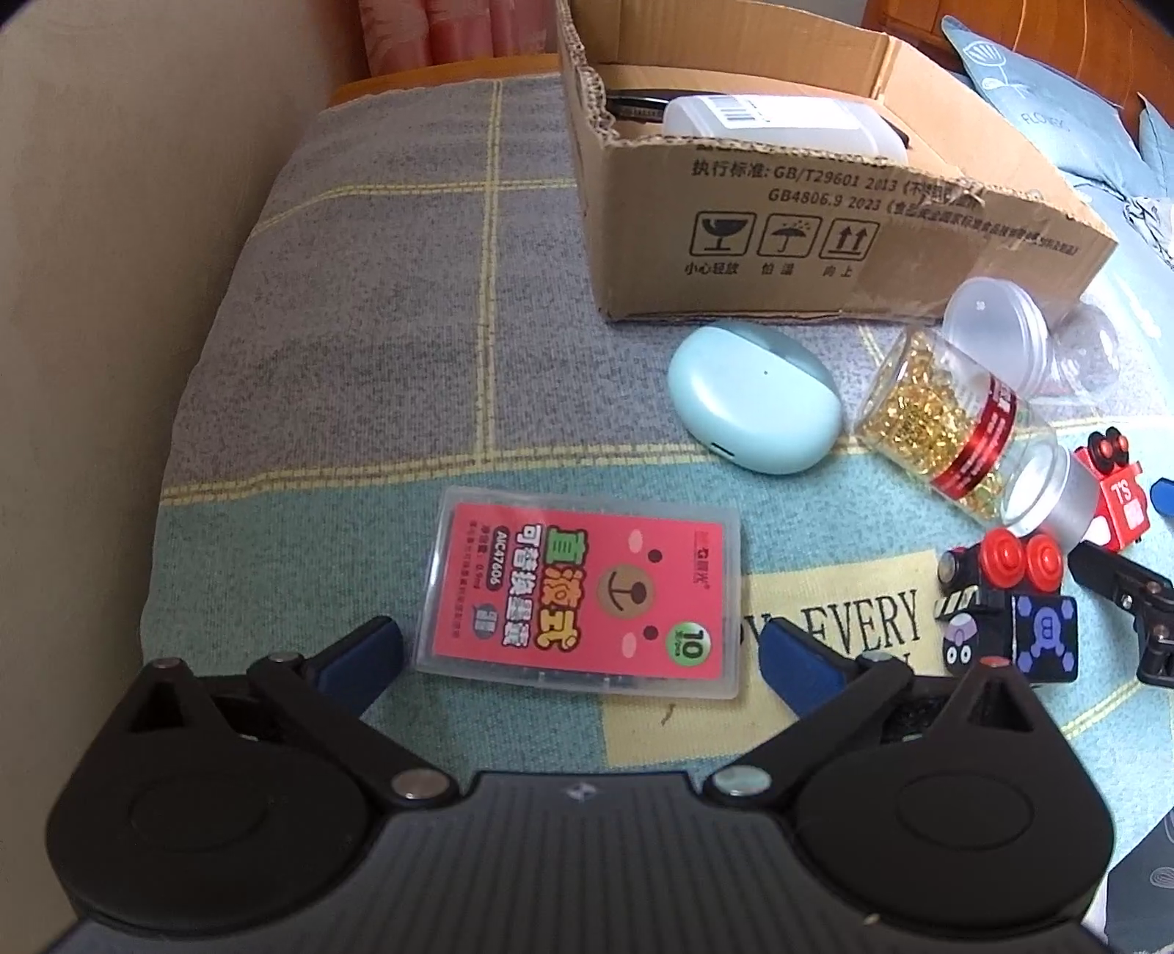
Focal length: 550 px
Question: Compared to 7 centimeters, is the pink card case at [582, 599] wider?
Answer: No.

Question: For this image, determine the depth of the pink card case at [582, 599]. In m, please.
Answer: I'd estimate 0.144 meters.

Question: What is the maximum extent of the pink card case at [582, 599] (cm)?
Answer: Best guess, 8.7 centimeters.

